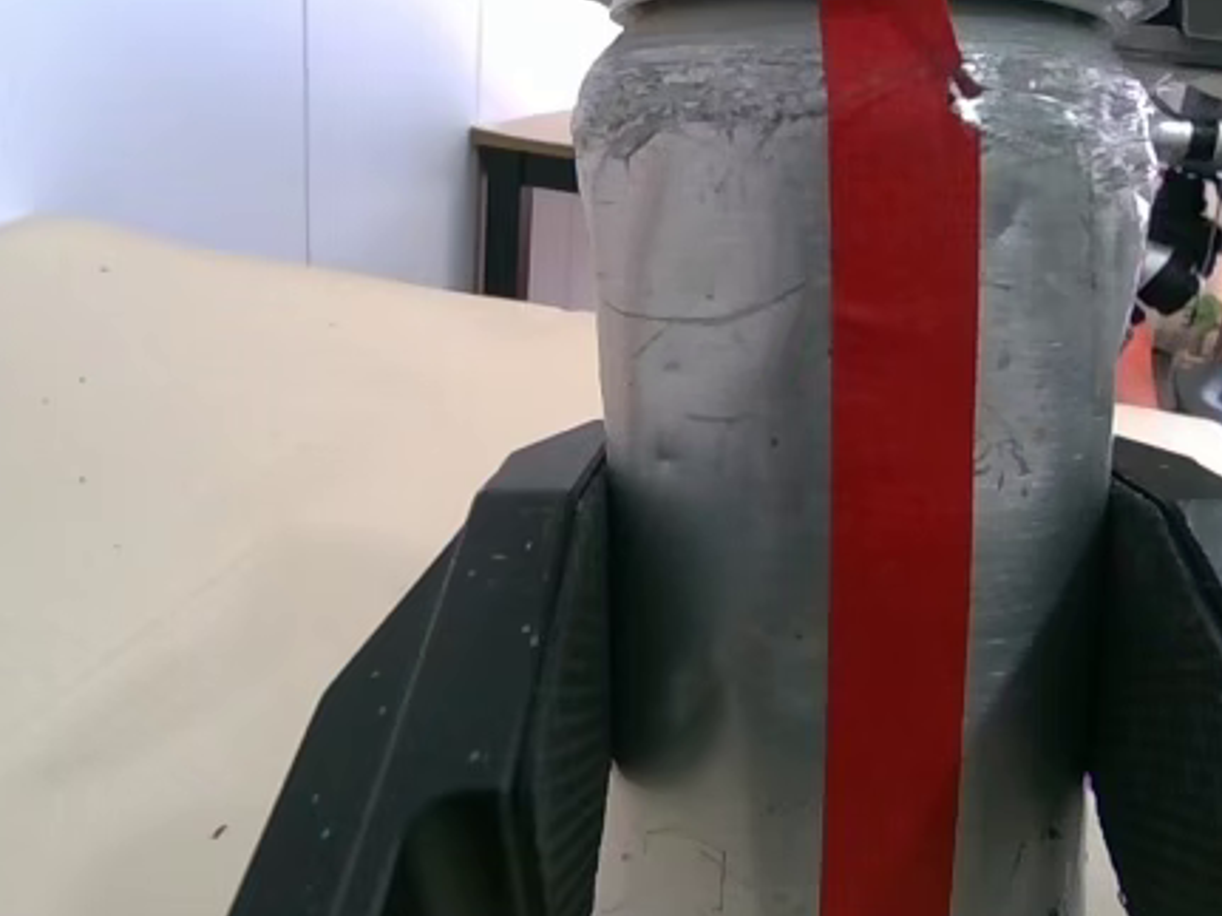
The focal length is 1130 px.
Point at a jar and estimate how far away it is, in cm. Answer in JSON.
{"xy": [846, 560], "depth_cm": 7.3}
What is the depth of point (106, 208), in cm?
84.4
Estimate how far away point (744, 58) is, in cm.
7.1
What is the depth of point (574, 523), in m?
0.08
